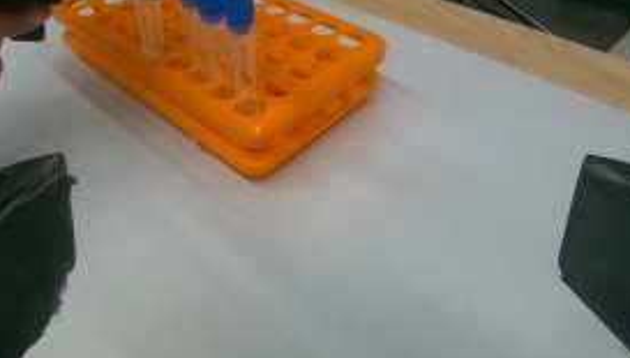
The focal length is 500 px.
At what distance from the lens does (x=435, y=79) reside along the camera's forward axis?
37.2cm

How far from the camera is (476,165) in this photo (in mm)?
314

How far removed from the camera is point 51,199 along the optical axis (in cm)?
7.5

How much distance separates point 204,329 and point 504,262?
0.503ft

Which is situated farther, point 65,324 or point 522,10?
point 522,10

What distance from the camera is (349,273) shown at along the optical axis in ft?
0.860

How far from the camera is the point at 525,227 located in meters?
0.283

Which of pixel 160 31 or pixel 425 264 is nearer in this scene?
pixel 425 264

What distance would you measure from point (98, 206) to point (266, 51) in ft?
0.463

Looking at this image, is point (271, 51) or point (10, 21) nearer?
point (10, 21)

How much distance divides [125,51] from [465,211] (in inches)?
9.18

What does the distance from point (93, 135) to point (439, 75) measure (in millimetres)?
253

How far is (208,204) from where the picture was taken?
292 millimetres

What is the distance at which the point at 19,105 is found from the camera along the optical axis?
14.01 inches

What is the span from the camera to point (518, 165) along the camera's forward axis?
31.5 cm

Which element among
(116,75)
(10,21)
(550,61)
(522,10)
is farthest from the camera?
(522,10)

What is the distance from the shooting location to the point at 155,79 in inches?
12.07

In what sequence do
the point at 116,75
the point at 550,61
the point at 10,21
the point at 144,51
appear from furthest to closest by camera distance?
1. the point at 550,61
2. the point at 116,75
3. the point at 144,51
4. the point at 10,21

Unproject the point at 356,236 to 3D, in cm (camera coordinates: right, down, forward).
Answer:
(2.1, 3.1, 27.8)

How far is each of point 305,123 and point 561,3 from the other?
169.2 centimetres

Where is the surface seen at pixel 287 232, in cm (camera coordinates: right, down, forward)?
(-1.6, 2.9, 27.9)

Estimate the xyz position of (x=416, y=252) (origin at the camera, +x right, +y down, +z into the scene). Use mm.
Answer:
(52, 38, 271)

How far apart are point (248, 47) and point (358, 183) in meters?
0.107
